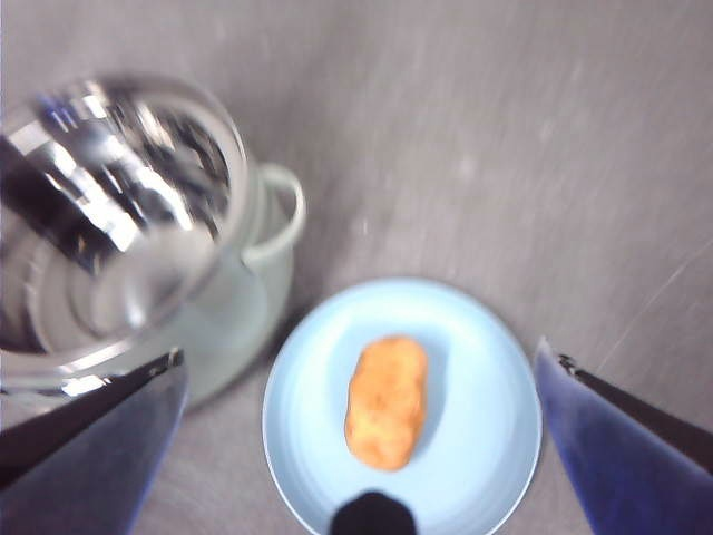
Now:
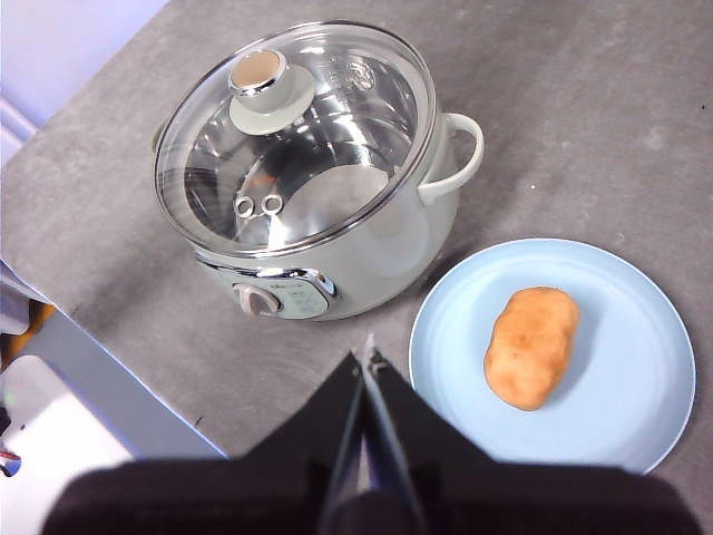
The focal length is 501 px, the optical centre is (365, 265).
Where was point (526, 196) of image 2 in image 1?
[360, 237]
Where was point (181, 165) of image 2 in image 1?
out of view
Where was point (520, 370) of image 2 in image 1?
[382, 434]
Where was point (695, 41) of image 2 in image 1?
[486, 72]
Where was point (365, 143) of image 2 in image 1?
[180, 204]
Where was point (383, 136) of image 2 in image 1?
[198, 193]
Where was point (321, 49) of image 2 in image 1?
[106, 104]
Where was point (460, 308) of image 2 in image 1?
[312, 369]
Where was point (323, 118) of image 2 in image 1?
[125, 182]
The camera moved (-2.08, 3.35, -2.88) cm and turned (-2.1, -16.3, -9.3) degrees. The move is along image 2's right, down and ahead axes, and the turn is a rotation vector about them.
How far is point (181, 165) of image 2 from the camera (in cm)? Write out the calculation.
Match in image 1: out of view, so can't triangulate
Depth: about 43.7 cm
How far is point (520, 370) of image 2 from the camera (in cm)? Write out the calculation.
Match in image 1: (382, 434)
Lens distortion: small
With the camera's turn undone = (382, 434) rotated by (2.1, 16.3, 9.3) degrees = (501, 433)
Shift in y = 433 - 370 = 63 px
Pixels from centre = 433 - 265 = 168 px
Depth = (focal length * move down - pixels from centre * move ahead) / shift = (501 * 3.35 - 168 * (-2.88)) / 63 = (1678.35 - (-483.84)) / 63 = 2162.19 / 63 = 34.3 cm
